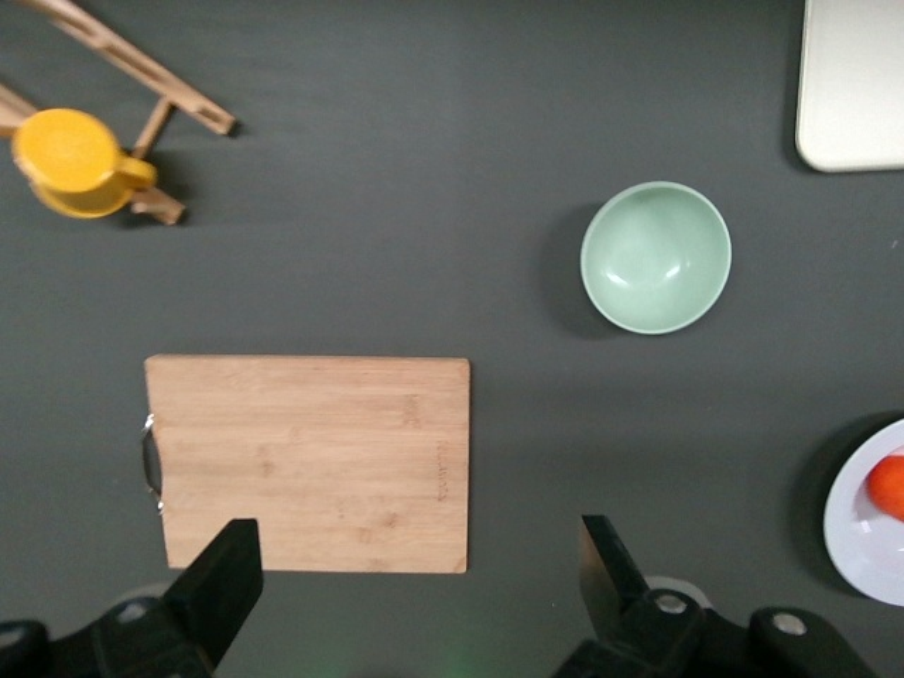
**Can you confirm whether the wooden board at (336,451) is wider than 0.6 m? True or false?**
False.

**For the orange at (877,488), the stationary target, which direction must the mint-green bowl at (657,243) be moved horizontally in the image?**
Right.

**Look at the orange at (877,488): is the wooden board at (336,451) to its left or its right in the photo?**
Left.

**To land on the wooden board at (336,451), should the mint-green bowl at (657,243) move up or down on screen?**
Down.

